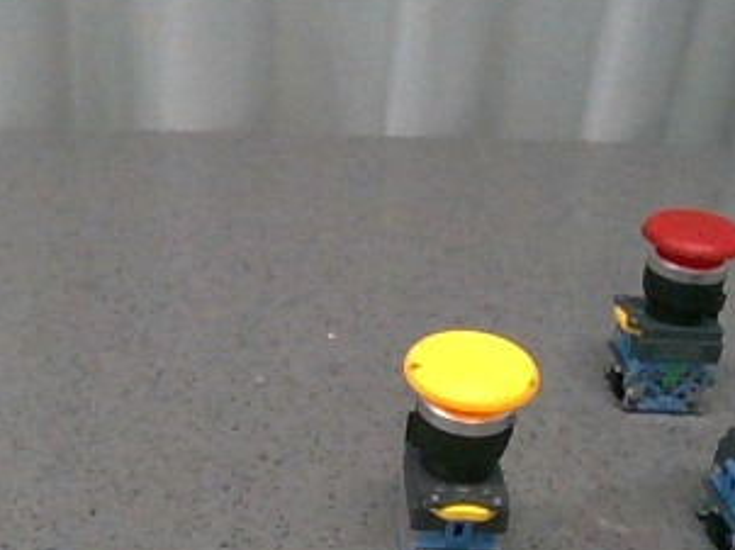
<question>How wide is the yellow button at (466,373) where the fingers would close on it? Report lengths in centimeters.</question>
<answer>3.8 cm</answer>
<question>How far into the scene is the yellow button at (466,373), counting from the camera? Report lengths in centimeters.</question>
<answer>27.4 cm</answer>
